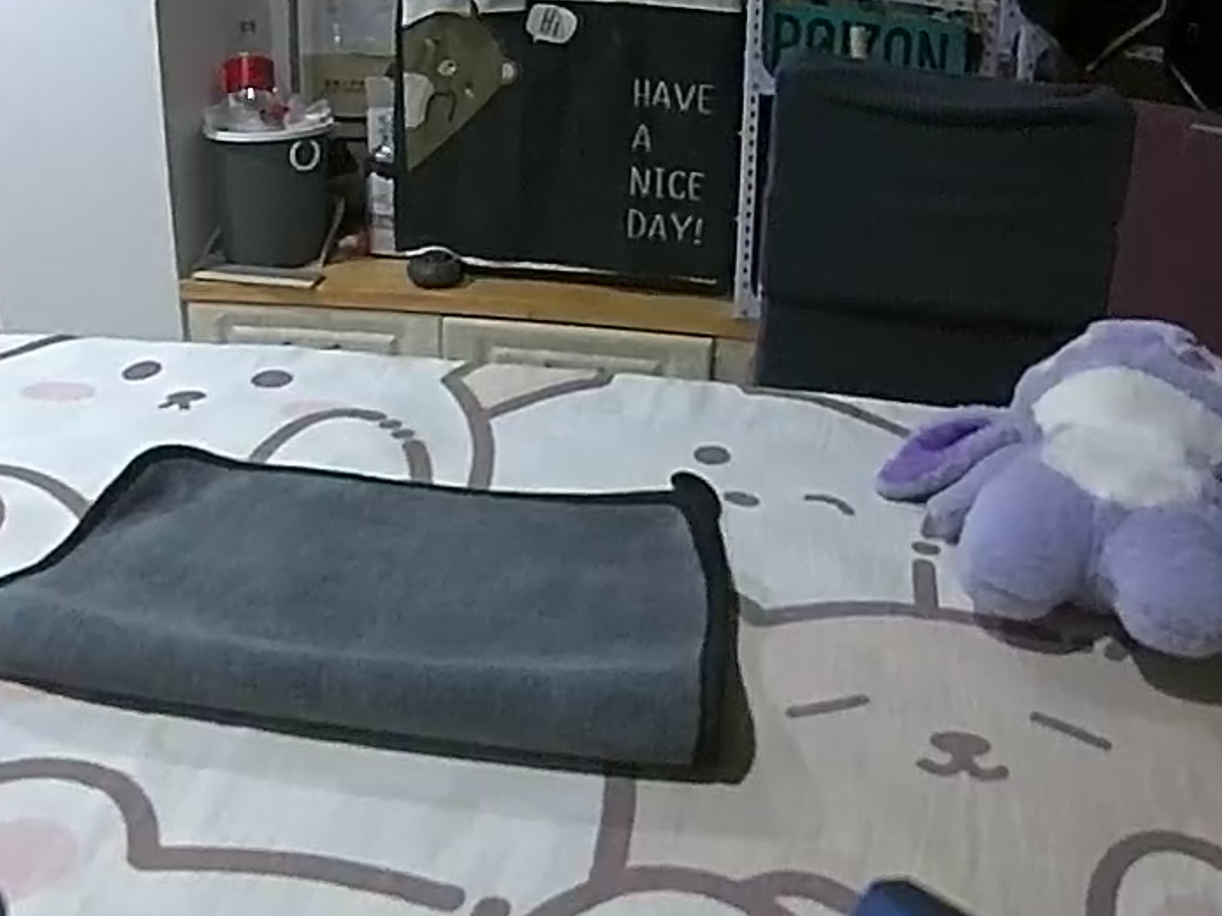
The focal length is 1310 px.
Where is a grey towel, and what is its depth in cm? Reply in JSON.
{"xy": [252, 591], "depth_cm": 54.3}
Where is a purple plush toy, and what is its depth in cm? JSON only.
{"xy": [1112, 489], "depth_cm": 50.2}
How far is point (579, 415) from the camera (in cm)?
70.9
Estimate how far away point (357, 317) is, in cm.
233.1
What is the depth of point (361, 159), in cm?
243.6
